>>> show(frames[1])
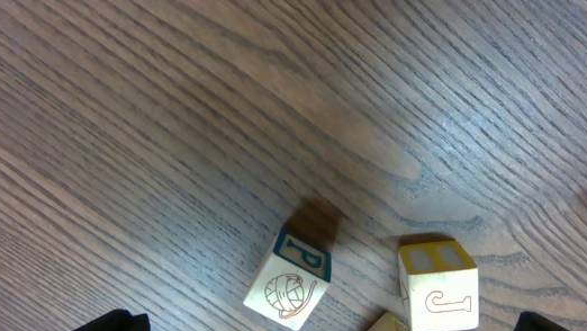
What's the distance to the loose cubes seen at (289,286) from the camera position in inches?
It's about 6.4 inches away.
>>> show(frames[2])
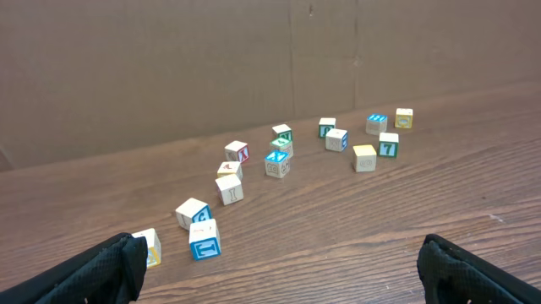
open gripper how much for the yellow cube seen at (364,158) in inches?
About 1.4 inches.
